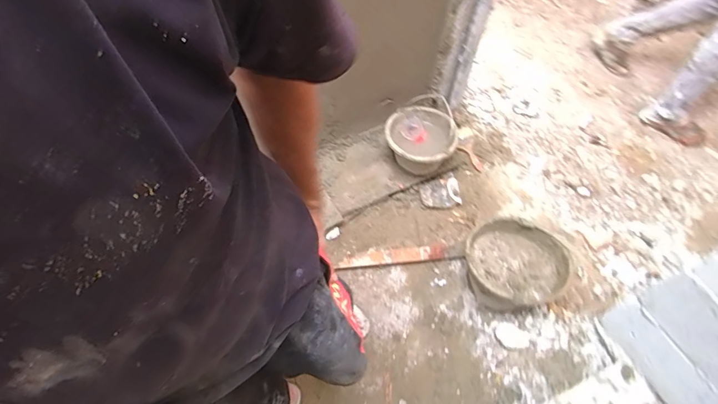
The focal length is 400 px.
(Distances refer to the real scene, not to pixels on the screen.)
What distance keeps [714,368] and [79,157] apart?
4.207ft

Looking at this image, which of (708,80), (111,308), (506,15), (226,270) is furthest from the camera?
(506,15)

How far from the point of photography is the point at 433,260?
134.7 centimetres

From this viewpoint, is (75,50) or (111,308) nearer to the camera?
(75,50)

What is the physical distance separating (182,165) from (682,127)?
194.0 centimetres

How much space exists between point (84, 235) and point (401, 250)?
1.244m

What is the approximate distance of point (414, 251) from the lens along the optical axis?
1.361m

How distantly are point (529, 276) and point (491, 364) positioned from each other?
285 mm

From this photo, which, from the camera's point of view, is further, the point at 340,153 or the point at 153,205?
the point at 340,153

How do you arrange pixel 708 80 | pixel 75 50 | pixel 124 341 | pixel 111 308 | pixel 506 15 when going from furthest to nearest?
pixel 506 15 > pixel 708 80 > pixel 124 341 > pixel 111 308 > pixel 75 50

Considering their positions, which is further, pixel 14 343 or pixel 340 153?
pixel 340 153

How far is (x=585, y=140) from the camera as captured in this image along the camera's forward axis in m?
1.606

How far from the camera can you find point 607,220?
141.9cm

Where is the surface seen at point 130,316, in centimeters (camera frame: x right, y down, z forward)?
(-12.5, 6.3, 21.7)

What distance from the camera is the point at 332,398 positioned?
1163mm

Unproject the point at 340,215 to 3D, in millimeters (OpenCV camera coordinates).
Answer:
(-64, 47, 1375)

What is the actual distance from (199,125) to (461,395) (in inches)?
47.02

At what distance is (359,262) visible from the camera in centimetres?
133.1

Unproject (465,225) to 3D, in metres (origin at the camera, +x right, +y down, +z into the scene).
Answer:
(0.380, 0.084, 1.425)

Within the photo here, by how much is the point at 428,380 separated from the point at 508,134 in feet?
3.306

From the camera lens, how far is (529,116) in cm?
167.3

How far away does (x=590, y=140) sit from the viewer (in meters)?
1.606

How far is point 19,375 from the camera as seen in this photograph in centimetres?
18.6
